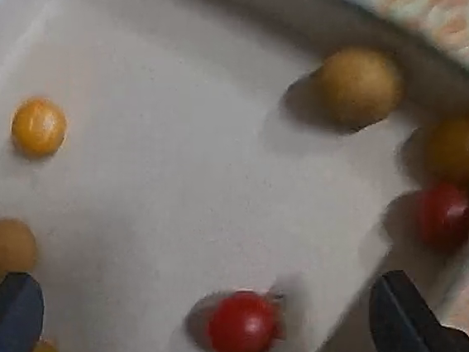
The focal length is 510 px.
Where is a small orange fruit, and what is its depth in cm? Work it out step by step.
Location: (40, 124)
Opposite edges: (38, 98), (38, 157)
Apparent size = 157 − 98 = 59 px
Actual size ≈ 2.3 cm
Depth = focal length × actual size ÷ apparent size = 510 × 2.3 ÷ 59 = 19.9 cm
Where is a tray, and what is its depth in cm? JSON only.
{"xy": [200, 176], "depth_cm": 18.1}
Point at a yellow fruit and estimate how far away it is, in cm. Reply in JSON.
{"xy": [7, 248], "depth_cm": 17.2}
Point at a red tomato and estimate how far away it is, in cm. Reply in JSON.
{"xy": [241, 326], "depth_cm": 14.3}
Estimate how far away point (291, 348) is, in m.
0.155
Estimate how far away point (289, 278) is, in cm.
16.2
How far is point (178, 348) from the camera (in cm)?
16.5
